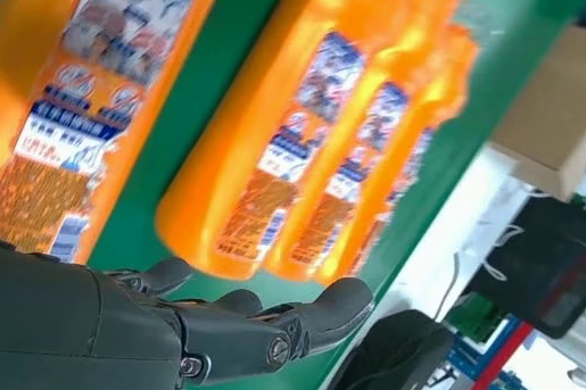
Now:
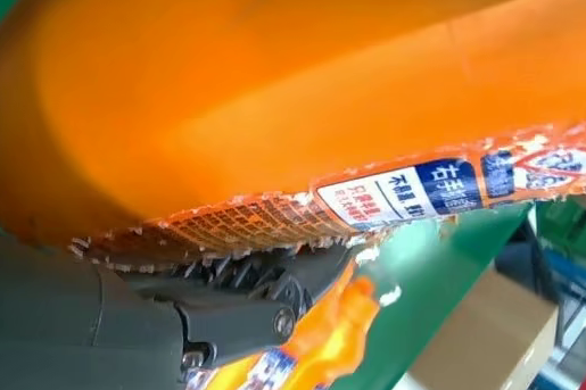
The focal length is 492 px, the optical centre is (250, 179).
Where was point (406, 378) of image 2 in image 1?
[485, 149]
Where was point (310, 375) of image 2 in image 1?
[420, 116]
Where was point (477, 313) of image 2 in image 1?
[557, 71]
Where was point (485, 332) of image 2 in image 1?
[566, 88]
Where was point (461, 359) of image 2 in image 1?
[542, 119]
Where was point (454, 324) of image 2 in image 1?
[533, 87]
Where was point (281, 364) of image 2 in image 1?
[395, 103]
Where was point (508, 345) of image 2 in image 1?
out of view
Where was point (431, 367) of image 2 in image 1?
[512, 132]
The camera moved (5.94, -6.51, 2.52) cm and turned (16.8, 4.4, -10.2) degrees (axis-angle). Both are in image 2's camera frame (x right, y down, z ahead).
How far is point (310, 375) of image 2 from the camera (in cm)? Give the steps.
Match in image 1: (420, 116)
Lens distortion: small
Without the rotation = (420, 116) rotated by (-16.8, -4.4, 10.2) degrees = (376, 288)
Disparity in y = 288 - 375 = -87 px
Pixels from centre = 288 - 179 = 109 px
Depth = (focal length * move down - pixels from centre * move ahead) / disparity = (492 * (-6.51) - 109 * 2.52) / (-87) = (-3202.92 - 274.68) / (-87) = -3477.6 / (-87) = 40.0 cm
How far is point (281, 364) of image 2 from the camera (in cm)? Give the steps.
Match in image 1: (395, 103)
Lens distortion: small
Without the rotation = (395, 103) rotated by (-16.8, -4.4, 10.2) degrees = (353, 271)
Disparity in y = 271 - 364 = -93 px
Pixels from centre = 271 - 179 = 92 px
Depth = (focal length * move down - pixels from centre * move ahead) / disparity = (492 * (-6.51) - 92 * 2.52) / (-93) = (-3202.92 - 231.84) / (-93) = -3434.76 / (-93) = 36.9 cm
